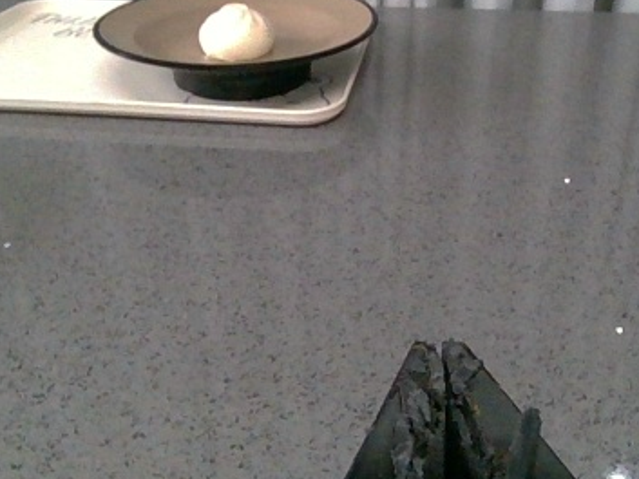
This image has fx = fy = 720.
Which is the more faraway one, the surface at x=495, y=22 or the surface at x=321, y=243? When the surface at x=495, y=22 and the surface at x=321, y=243 are compared by camera distance, the farther is the surface at x=495, y=22.
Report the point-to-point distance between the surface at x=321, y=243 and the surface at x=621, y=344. The 3D distance between the surface at x=321, y=243 and the surface at x=621, y=344 comes to 16.2 cm.
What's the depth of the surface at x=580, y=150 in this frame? In this image, the depth of the surface at x=580, y=150 is roughly 48.3 cm.
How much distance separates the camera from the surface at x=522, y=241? The depth of the surface at x=522, y=241 is 39.0 cm.
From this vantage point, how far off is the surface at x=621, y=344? The camera sees the surface at x=621, y=344 at a depth of 31.7 cm.
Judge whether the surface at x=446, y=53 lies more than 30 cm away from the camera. yes
